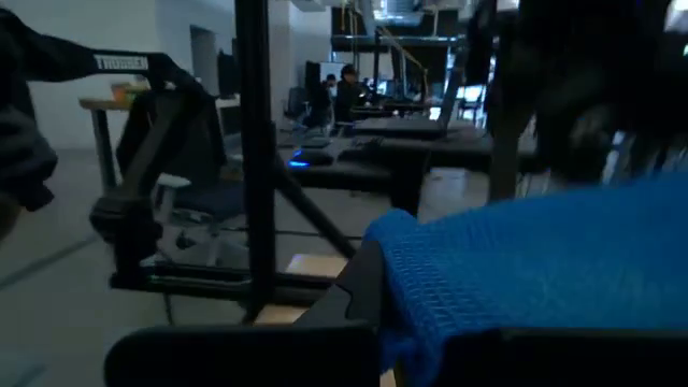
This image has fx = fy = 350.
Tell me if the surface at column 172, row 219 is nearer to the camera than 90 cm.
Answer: No
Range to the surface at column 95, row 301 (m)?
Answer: About 1.809 m.
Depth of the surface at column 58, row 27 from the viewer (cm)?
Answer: I'd say 341.3 cm.
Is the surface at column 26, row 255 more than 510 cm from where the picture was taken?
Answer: No
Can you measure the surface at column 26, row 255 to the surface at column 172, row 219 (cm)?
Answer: ~108.8 cm
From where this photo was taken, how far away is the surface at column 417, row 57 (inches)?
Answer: I'd estimate 170.2 in.
